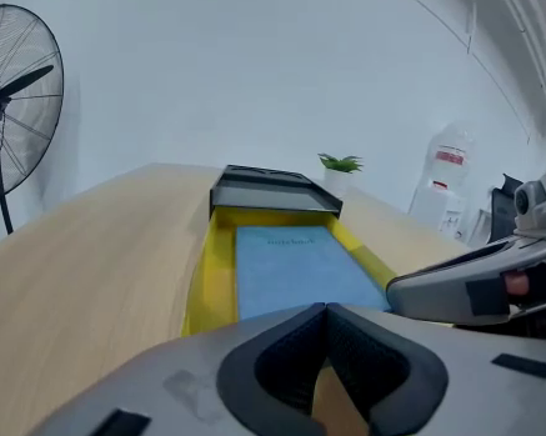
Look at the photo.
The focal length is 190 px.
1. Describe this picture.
A gripper faces a yellow container holding a blue notebook on a light wooden table, with a plant, a bottle and a fan in front of a pale wall.
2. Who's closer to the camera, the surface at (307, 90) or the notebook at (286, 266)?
the notebook at (286, 266)
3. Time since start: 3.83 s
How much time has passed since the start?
3.83 s have passed since the start.
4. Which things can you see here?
There is a table, a yellow box with a blue notebook in it, a potted plant, a fan, a clear plastic bottle and some gripper parts.
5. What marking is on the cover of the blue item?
It has a small line of dark lettering near its top edge.
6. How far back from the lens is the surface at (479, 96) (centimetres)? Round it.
approx. 83 cm
